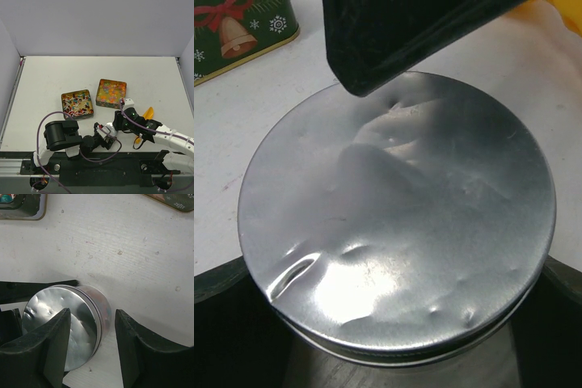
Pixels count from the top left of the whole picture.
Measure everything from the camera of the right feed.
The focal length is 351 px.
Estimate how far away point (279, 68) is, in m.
0.207
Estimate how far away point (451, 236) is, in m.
0.082
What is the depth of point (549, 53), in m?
0.215
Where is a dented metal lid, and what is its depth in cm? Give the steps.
Location: (396, 210)
Edge pixels: (241, 247), (555, 194)
Apparent size = sqrt((555 - 241)^2 + (247 - 194)^2) = 318 px
Physical size: about 7.8 cm
Distance = focal length * physical size / apparent size = 351 * 7.8 / 318 = 8.6 cm
